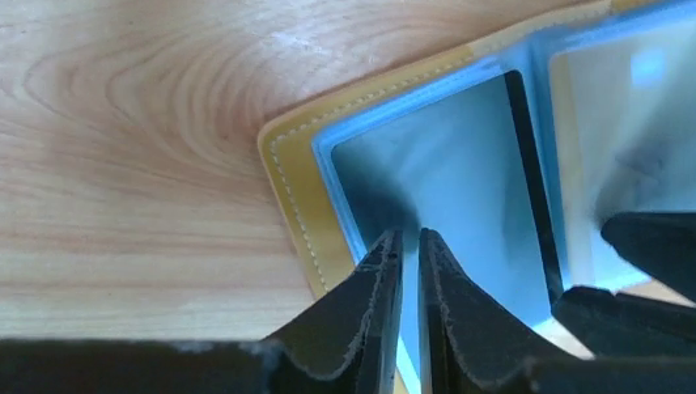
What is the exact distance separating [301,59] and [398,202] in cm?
4.5

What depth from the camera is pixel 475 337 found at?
0.079 m

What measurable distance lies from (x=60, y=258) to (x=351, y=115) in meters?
0.071

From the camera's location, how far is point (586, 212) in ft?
0.534

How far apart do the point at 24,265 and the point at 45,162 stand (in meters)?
0.024

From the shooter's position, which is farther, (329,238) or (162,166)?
(329,238)

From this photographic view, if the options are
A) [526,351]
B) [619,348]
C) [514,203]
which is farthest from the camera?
[514,203]

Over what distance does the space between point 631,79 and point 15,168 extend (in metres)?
0.148

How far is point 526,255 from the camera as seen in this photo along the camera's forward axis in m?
0.167

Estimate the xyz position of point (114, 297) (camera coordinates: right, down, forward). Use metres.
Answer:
(-0.053, 0.023, 0.138)

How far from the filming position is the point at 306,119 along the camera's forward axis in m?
0.135

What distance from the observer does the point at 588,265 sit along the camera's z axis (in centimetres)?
17.2

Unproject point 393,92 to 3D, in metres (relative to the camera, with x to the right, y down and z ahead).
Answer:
(0.012, -0.026, 0.140)

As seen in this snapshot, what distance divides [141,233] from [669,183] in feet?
0.489

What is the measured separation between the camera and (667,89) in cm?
14.9

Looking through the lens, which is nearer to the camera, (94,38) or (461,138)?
(94,38)

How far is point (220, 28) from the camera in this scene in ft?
0.394

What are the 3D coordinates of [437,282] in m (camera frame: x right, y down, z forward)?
(0.017, 0.016, 0.104)

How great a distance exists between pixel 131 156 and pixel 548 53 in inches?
4.01

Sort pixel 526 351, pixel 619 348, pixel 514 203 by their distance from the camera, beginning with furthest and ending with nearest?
pixel 514 203 → pixel 619 348 → pixel 526 351

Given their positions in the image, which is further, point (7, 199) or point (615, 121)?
point (615, 121)

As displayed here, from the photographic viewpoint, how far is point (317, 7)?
0.125 meters

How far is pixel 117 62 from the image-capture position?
0.116 m
